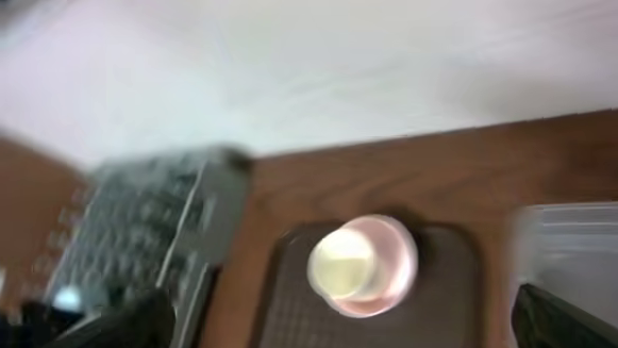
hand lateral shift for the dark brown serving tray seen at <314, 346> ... Left: 0.03 m
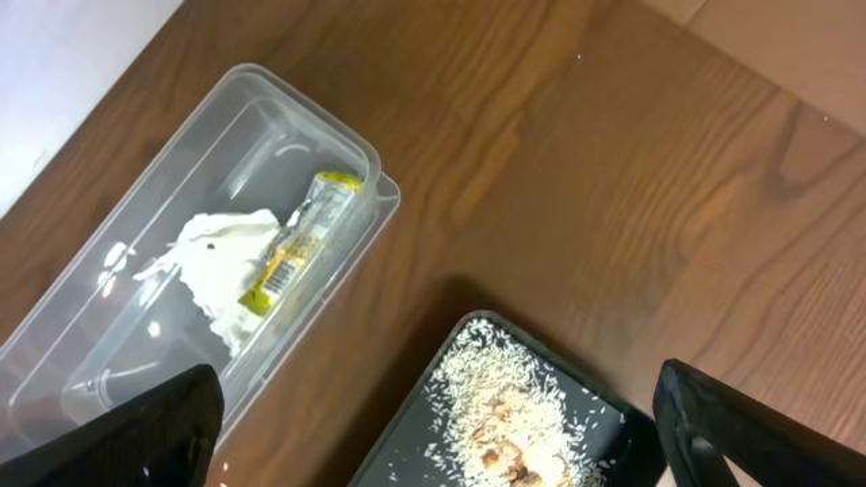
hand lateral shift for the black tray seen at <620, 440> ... Right: 0.16 m
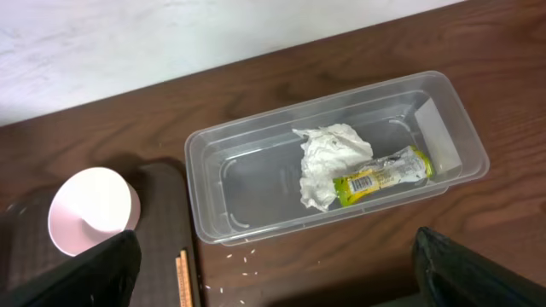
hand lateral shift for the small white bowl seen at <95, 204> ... Left: 0.26 m
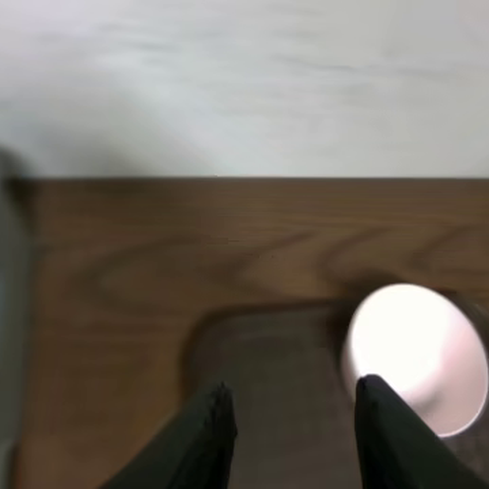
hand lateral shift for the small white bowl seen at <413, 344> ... Right: 0.11 m
